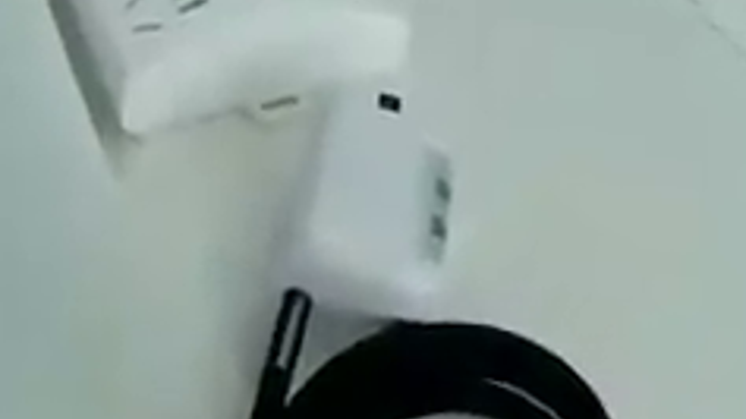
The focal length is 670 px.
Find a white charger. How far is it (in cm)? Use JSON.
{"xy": [376, 209], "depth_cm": 13.9}
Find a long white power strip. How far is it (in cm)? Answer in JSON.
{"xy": [215, 4], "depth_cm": 17.1}
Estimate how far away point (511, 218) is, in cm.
19.1
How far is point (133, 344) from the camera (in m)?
0.159
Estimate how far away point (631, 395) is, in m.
0.169
